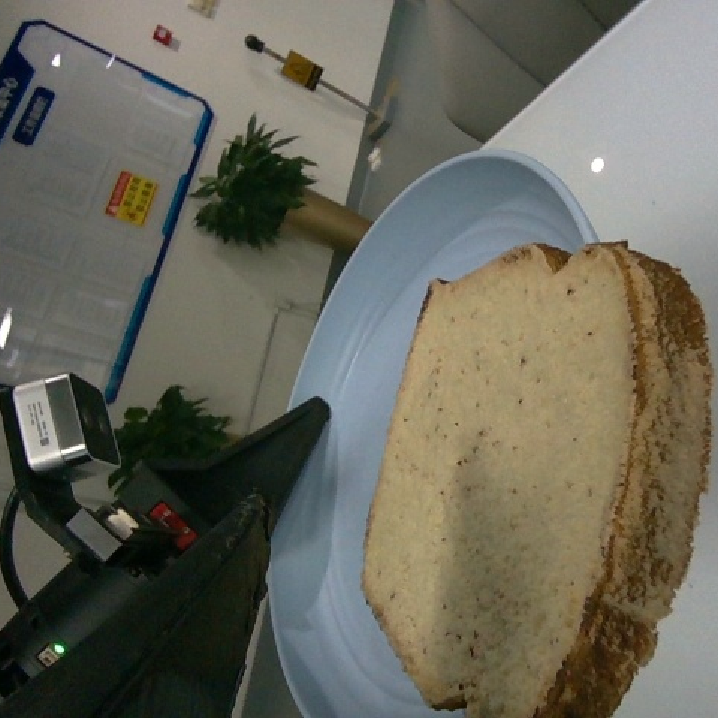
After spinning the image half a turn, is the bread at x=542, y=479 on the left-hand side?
yes
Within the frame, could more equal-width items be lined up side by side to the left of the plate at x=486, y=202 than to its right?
yes
